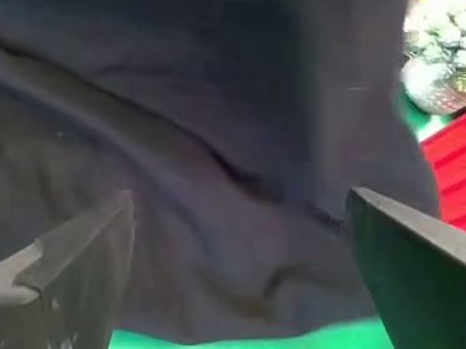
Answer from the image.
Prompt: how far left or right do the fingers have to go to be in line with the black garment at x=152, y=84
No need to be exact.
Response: Left: 4 cm

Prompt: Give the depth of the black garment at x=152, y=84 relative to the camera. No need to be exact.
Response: Approx. 22 cm

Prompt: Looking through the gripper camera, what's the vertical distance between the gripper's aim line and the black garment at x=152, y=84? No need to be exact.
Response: Up: 1 cm

